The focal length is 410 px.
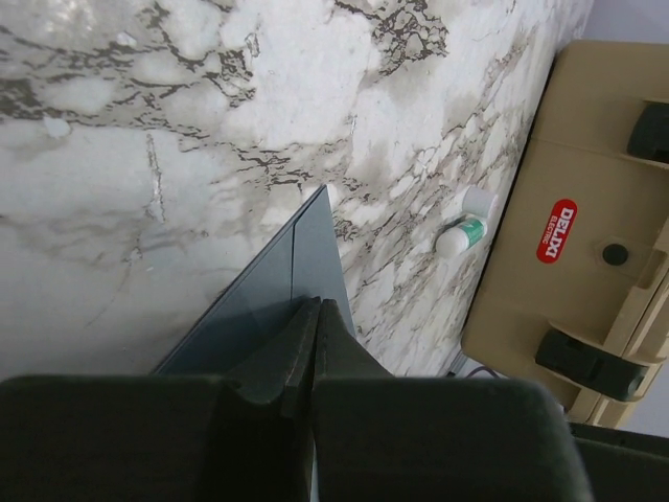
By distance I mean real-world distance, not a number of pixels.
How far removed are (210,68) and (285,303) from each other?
7.8 cm

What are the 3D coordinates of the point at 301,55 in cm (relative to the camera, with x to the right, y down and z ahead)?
(-0.9, -5.0, 10.1)

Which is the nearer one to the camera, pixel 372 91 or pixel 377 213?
pixel 372 91

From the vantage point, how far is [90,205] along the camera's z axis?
0.229ft

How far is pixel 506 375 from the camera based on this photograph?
1.799 ft

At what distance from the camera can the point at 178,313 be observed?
9.6 cm

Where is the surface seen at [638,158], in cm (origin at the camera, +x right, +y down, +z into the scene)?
(30.1, -9.8, 40.6)

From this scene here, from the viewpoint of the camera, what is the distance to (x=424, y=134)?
7.59 inches

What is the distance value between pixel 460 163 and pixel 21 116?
245mm

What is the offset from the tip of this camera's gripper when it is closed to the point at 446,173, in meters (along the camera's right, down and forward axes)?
(0.072, -0.069, 0.097)

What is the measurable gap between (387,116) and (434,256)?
6.14 inches

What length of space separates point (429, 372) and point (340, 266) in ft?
1.117

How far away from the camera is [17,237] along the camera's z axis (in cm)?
6.2

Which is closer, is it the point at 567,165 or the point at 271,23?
the point at 271,23

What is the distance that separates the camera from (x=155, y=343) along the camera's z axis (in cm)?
9.3

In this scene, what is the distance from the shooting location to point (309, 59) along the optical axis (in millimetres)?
104

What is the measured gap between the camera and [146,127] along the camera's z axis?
7.3 cm

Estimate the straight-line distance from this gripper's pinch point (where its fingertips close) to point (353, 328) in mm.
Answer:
55

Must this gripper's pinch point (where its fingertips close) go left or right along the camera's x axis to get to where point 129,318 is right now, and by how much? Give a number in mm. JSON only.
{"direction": "left", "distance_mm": 37}

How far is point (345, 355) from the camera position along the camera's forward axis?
0.092 m

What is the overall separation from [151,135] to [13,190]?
2.4 cm

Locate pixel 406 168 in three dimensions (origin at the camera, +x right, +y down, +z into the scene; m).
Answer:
(0.031, -0.040, 0.187)

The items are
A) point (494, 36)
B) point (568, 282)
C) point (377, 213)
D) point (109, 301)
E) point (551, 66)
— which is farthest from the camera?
point (568, 282)

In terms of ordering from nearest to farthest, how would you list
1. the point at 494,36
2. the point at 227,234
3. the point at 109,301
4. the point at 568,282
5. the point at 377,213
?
the point at 109,301
the point at 227,234
the point at 377,213
the point at 494,36
the point at 568,282

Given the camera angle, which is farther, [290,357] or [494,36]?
[494,36]

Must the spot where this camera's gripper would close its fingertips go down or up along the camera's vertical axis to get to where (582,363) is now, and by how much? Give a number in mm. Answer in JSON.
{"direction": "down", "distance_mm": 106}
